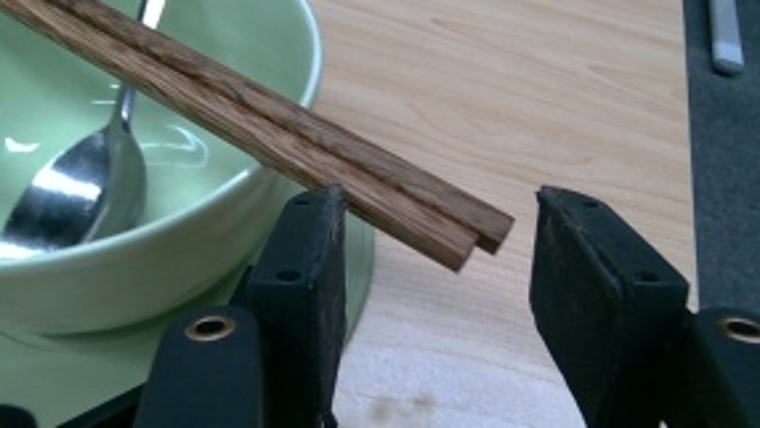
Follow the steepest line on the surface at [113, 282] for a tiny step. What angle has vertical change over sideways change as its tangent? 78 degrees
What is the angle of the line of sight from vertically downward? 38 degrees
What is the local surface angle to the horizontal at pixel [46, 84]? 65 degrees
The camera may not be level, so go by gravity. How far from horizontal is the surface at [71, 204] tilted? 16 degrees
